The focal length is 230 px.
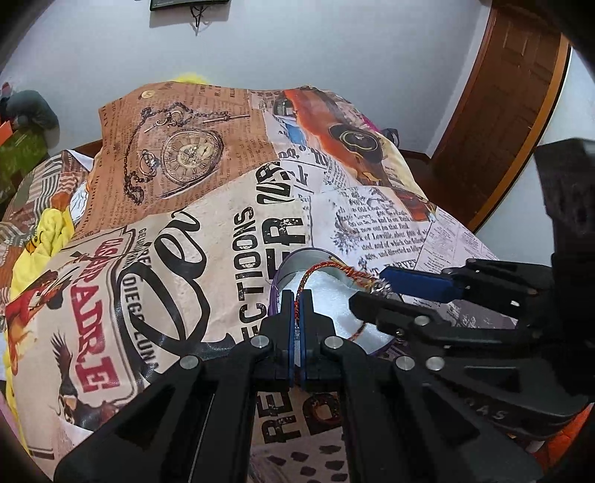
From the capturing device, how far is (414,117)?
1.519 metres

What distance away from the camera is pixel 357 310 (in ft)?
0.418

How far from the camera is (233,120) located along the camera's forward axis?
421 mm

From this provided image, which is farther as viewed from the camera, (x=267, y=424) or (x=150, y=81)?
(x=150, y=81)

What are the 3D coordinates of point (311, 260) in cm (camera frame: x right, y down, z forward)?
(1.1, 1.7, 18.2)

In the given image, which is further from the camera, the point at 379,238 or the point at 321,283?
the point at 379,238

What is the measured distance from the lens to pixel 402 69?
1146 mm

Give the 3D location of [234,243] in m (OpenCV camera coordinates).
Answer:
(-0.056, 0.004, 0.198)

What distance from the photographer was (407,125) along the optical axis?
61.91 inches

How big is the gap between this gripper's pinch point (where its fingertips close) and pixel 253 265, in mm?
67

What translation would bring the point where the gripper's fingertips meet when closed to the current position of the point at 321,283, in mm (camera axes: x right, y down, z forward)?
(19, 0, 49)

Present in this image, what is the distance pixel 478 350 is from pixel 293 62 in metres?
1.405

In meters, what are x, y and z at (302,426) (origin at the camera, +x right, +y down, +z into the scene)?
(0.003, 0.115, 0.105)

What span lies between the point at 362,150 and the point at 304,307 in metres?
0.541

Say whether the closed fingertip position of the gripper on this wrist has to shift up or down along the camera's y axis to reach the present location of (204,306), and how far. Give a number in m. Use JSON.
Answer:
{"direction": "down", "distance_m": 0.020}

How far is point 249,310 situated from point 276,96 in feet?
2.159

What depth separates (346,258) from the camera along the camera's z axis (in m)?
0.217

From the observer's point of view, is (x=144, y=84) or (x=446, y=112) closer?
(x=144, y=84)

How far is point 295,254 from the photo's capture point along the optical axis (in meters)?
0.175

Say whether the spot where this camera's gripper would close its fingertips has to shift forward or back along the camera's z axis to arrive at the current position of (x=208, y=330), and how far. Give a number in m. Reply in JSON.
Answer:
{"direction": "forward", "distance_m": 0.022}

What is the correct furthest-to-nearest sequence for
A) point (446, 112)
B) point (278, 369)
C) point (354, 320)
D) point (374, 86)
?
1. point (446, 112)
2. point (374, 86)
3. point (354, 320)
4. point (278, 369)

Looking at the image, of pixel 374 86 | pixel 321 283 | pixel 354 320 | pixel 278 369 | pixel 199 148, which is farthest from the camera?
pixel 374 86

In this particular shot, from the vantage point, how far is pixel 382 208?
0.882ft

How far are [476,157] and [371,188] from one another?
5.924ft

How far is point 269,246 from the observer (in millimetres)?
200

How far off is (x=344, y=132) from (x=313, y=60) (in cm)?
87.0

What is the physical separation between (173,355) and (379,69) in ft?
5.540
